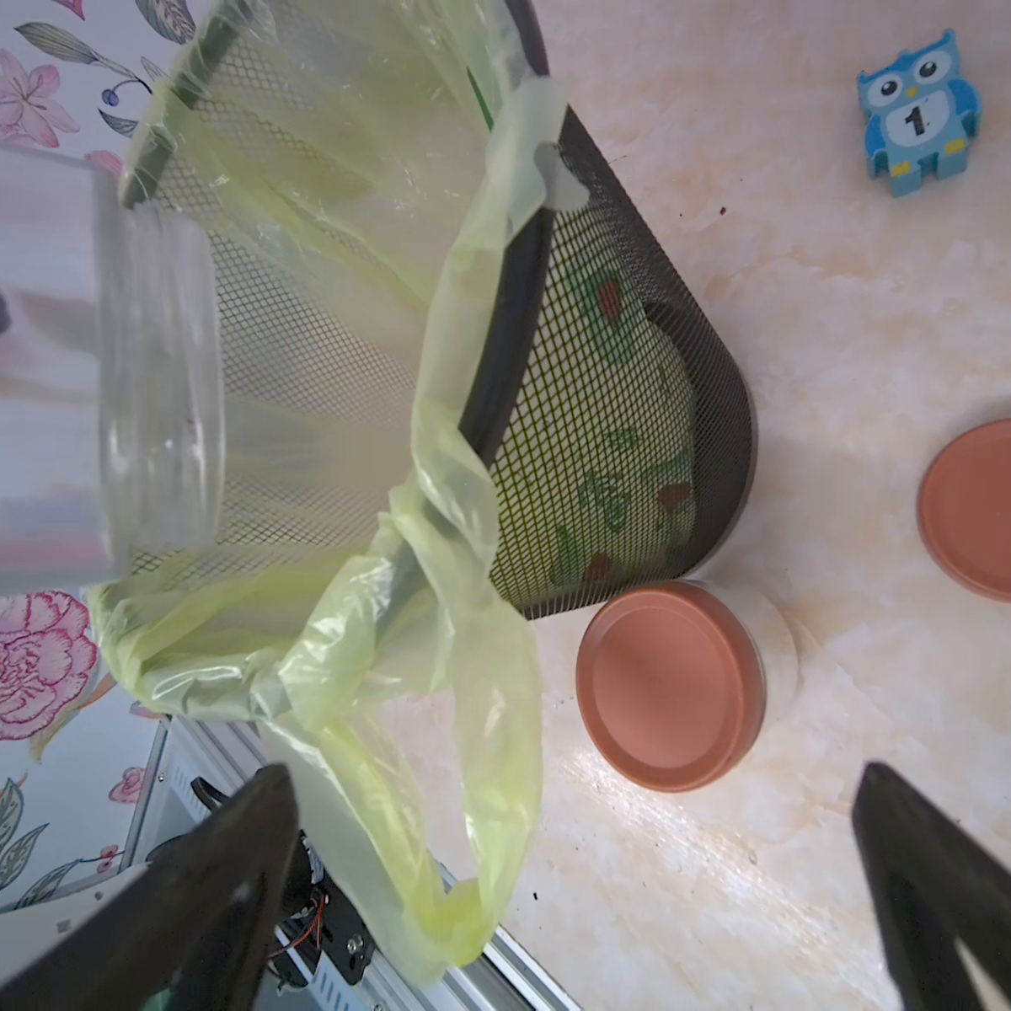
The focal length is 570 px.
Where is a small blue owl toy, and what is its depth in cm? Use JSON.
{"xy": [920, 103], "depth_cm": 30.5}
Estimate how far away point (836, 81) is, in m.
0.349
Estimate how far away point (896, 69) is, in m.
0.314
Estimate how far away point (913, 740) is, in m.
0.290
